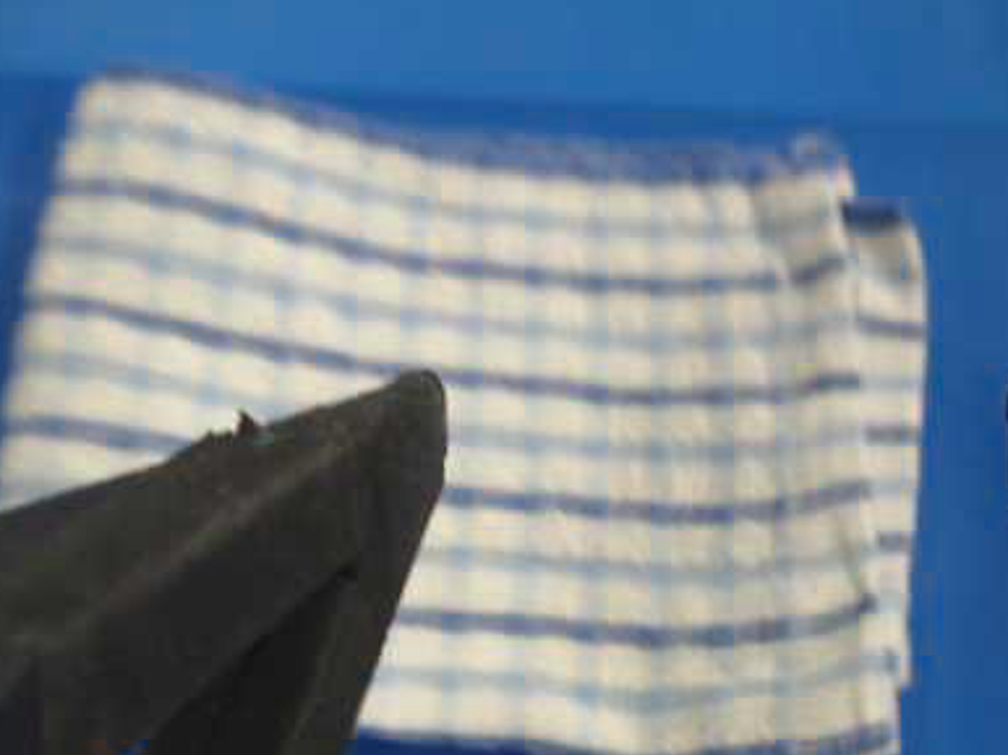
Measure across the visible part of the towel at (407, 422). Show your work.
Physical span ~ 18.7 cm
Edge pixels: (7, 386), (917, 468)
Apparent span = sqrt((917 - 7)**2 + (468 - 386)**2) = 914 px
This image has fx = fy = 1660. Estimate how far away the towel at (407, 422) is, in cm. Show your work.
Depth = focal length * physical span / apparent span = 1660 * 18.7 / 914 = 34.0 cm
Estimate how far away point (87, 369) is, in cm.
33.2
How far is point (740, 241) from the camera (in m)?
0.377
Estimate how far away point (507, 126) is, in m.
0.398
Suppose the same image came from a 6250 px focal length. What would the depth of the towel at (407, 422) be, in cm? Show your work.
Depth = focal length * physical span / apparent span = 6250 * 18.7 / 914 = 127.9 cm
